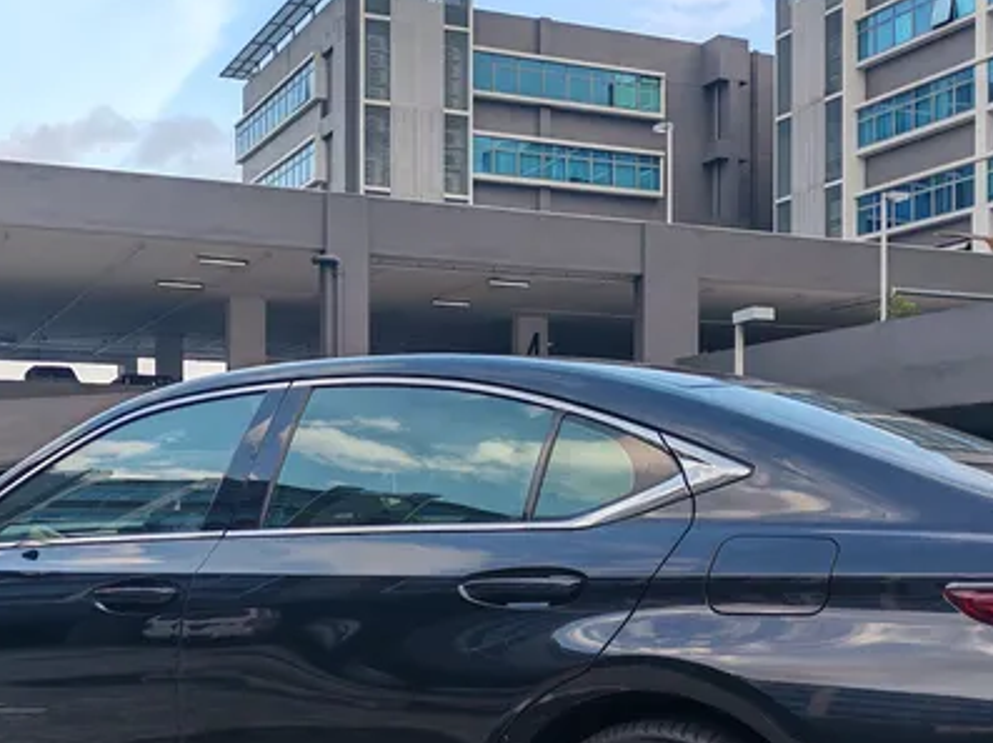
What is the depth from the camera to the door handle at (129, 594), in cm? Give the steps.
Edge pixels: (90, 598), (180, 594)
Physical size across the line of sight ≈ 20.4 cm
Size in the image = sqrt((180 - 90)^2 + (598 - 594)^2) = 90 px
Focal length ≈ 1500 px
Depth = focal length * physical size / size in the image = 1500 * 20.4 / 90 = 340.0 cm
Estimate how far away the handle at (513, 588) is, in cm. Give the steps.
Edge pixels: (458, 590), (583, 587)
Physical size across the line of sight ≈ 24.2 cm
Size in the image = sqrt((583 - 458)^2 + (590 - 587)^2) = 125 px
Depth = focal length * physical size / size in the image = 1500 * 24.2 / 125 = 290.4 cm
